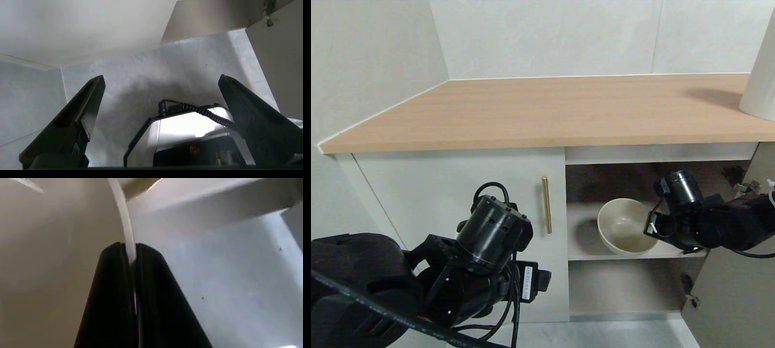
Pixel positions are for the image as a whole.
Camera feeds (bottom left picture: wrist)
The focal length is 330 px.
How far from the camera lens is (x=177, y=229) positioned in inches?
21.01

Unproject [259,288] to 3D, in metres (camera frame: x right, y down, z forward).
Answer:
(0.197, 0.048, 0.647)

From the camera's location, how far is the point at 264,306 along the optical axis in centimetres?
64.5

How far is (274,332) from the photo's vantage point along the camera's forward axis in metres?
0.642

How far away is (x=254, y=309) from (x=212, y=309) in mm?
76

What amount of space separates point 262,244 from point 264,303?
0.357 feet

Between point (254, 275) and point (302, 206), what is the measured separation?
225 mm

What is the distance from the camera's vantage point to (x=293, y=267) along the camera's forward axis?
0.640 m

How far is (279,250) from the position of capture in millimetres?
644

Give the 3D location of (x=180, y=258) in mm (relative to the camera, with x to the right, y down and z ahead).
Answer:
(54, -9, 664)

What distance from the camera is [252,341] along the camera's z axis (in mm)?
646

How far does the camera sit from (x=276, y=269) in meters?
0.644

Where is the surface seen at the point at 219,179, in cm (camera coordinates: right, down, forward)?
(4.8, -6.1, 25.0)

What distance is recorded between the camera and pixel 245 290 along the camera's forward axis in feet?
2.130

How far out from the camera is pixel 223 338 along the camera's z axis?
2.141 ft
